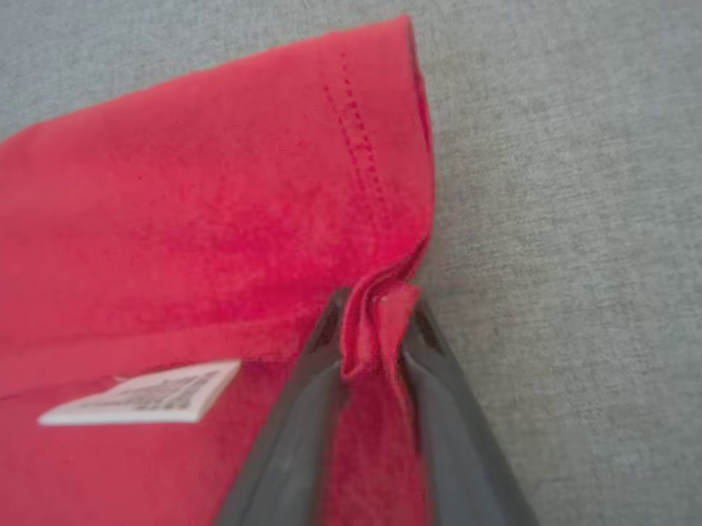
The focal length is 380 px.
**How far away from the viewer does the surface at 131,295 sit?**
4.5 inches

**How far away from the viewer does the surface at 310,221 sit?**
4.1 inches

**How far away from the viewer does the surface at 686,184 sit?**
3.4 inches

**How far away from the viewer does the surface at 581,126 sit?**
3.7 inches

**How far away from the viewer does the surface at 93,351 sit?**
4.6 inches

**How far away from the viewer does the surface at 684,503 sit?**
2.8 inches

